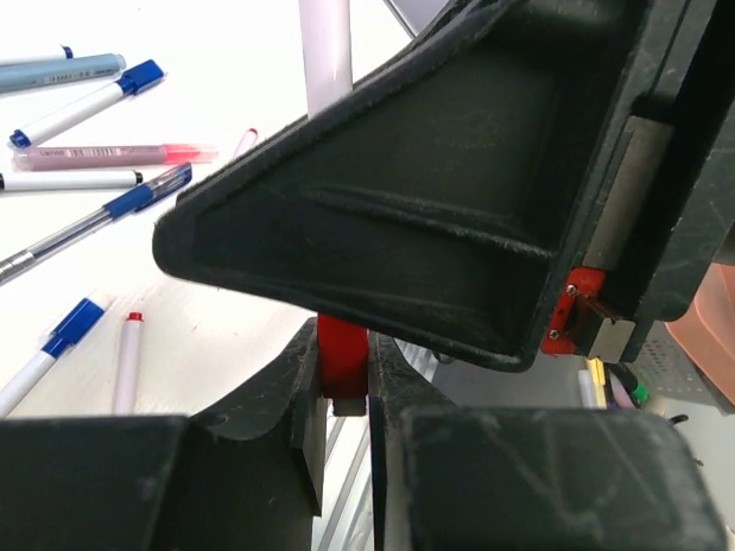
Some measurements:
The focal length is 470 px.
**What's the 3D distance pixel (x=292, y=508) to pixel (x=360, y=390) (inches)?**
1.9 in.

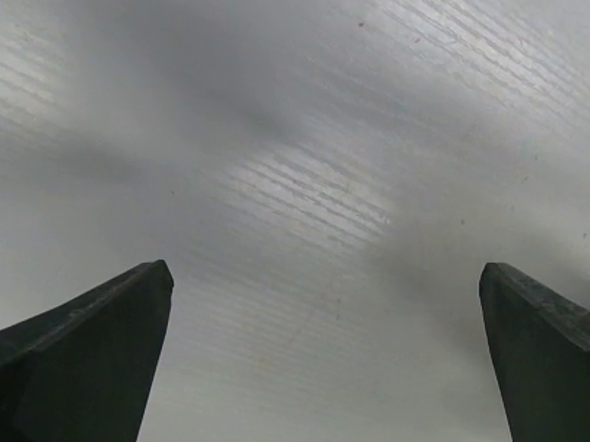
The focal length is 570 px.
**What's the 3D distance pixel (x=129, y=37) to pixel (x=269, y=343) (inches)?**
4.7 in.

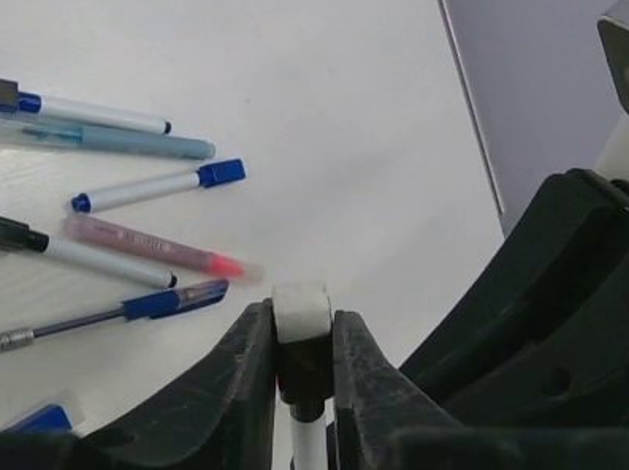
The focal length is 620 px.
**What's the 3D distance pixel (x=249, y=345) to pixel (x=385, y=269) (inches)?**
14.4 in.

